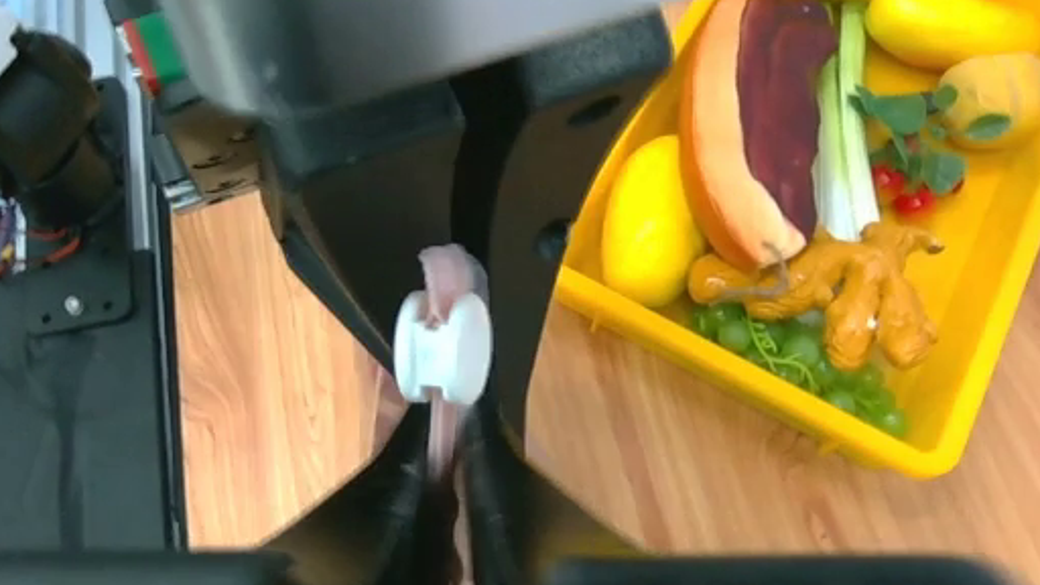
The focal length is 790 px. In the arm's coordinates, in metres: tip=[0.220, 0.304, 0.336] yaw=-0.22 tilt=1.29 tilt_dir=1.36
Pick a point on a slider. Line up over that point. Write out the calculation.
Slider: at (441, 348)
Going straight down, the gripper lands at: (450, 414)
Offset right in the picture ≈ -0.001 m
Offset up in the picture ≈ -0.002 m
Picture right, in the arm's axes = (cos(yaw), sin(yaw)) = (cos(-0.22), sin(-0.22)) = (0.976, -0.218)
Picture up, in the arm's axes = (-sin(yaw), cos(yaw)) = (0.218, 0.976)
Move = offset right · picture right + offset up · picture up = -0.001 · (0.976, -0.218) + (-0.002) · (0.218, 0.976) = (-0.001, -0.002) m
Goal = tip + move = (0.220, 0.304) + (-0.001, -0.002) = (0.219, 0.302) m
Distance to move = √((-0.001)² + (-0.002)²) = 0.002 m
Lined up to begin with (within 0.02 m)? 0.002 < 0.02, so yes
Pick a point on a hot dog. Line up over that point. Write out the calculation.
Hot dog: at (754, 108)
Going straight down, the gripper lands at: (450, 414)
Offset right in the picture ≈ 0.170 m
Offset up in the picture ≈ 0.255 m
Picture right, in the arm's axes = (cos(yaw), sin(yaw)) = (cos(-0.22), sin(-0.22)) = (0.976, -0.218)
Picture up, in the arm's axes = (-sin(yaw), cos(yaw)) = (0.218, 0.976)
Move = offset right · picture right + offset up · picture up = 0.170 · (0.976, -0.218) + 0.255 · (0.218, 0.976) = (0.222, 0.212) m
Goal = tip + move = (0.220, 0.304) + (0.222, 0.212) = (0.442, 0.516) m
Distance to move = √(0.222² + 0.212²) = 0.307 m
Lined up to begin with (within 0.02 m)? 0.307 ≥ 0.02, so no
